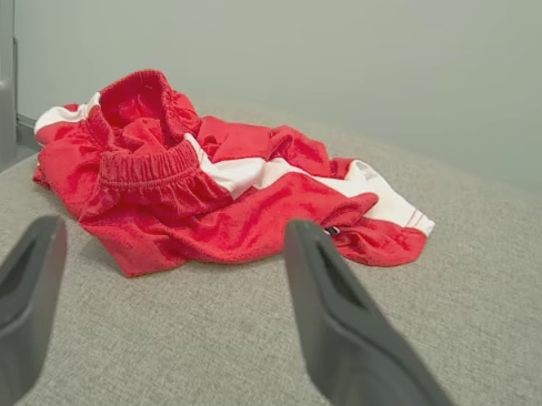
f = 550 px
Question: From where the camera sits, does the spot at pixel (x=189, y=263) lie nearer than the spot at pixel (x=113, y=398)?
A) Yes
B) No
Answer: B

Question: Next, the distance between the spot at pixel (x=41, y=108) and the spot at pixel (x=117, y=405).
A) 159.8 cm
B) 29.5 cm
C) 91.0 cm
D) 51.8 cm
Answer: C

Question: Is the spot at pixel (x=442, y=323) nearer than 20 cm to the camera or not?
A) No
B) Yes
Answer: A

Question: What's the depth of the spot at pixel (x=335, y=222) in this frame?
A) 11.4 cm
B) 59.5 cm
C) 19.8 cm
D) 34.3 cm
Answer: D

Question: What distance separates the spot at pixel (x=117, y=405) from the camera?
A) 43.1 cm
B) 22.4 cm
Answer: B

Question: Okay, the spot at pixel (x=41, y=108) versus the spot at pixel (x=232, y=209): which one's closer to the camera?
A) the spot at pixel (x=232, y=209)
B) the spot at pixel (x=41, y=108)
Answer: A

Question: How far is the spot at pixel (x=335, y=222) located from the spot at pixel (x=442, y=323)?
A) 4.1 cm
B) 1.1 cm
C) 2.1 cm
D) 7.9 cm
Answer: D

